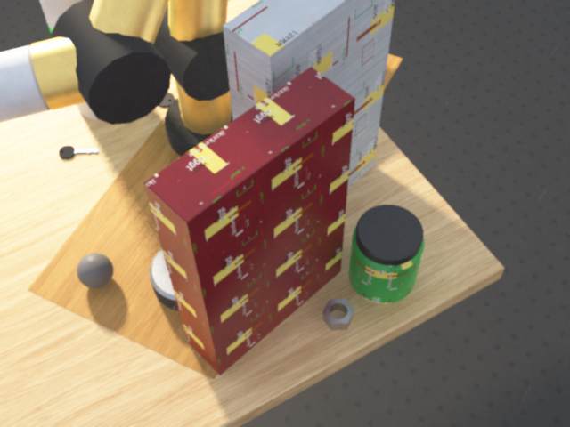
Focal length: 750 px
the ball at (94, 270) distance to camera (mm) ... 879
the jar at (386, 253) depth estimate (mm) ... 814
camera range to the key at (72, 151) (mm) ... 1032
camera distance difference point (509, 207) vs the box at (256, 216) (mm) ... 1202
